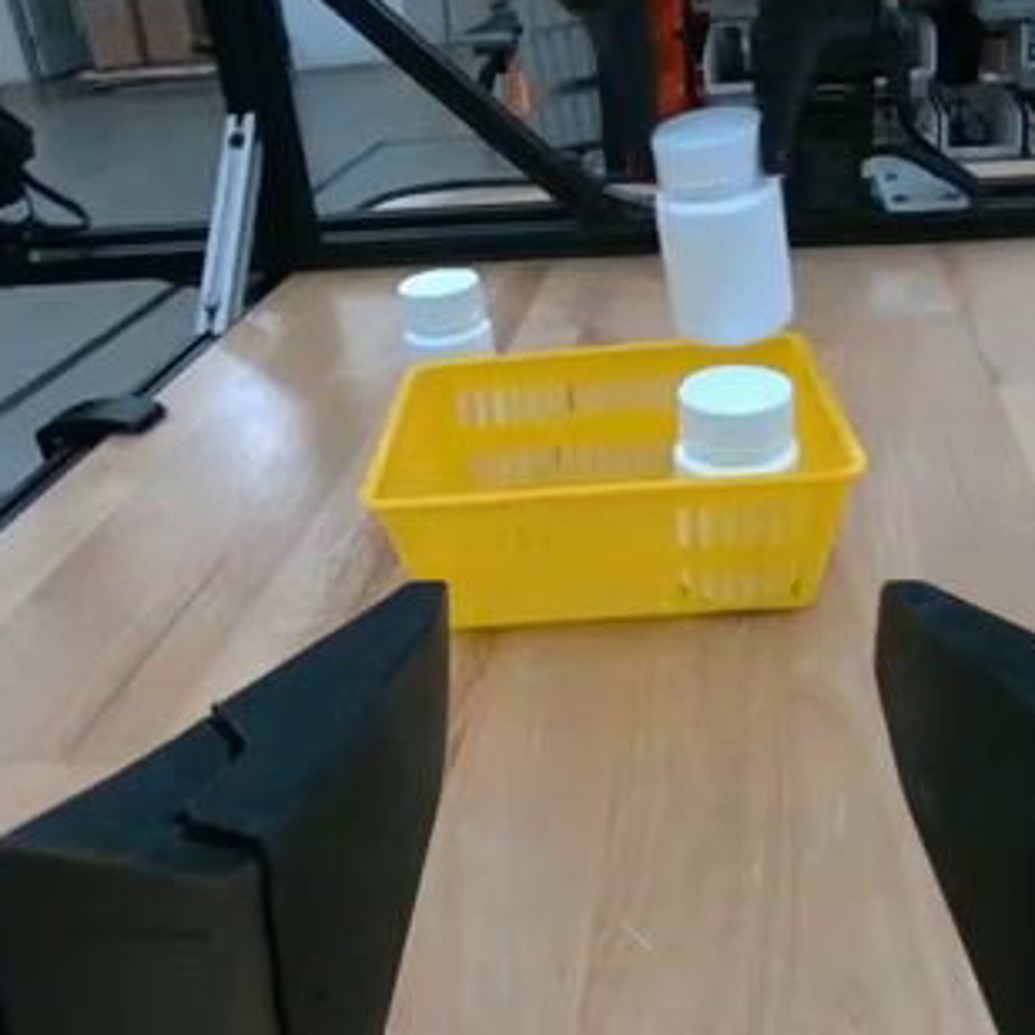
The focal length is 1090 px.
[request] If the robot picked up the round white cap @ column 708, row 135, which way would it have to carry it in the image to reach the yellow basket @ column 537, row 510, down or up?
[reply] down
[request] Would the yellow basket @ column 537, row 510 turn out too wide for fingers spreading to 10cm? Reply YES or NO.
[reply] YES
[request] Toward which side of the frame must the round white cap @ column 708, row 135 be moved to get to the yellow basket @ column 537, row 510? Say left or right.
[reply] left
